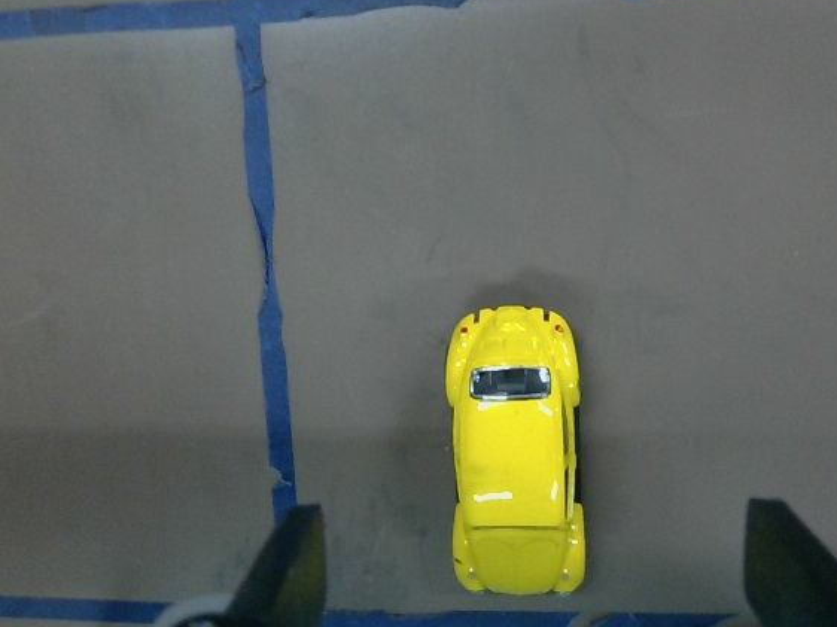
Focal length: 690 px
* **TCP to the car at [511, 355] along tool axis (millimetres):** 72
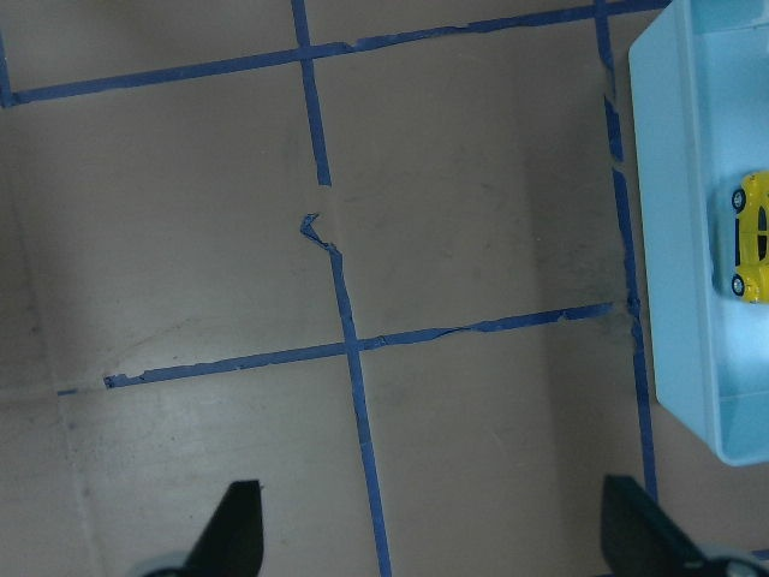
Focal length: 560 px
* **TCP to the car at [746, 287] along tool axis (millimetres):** 284
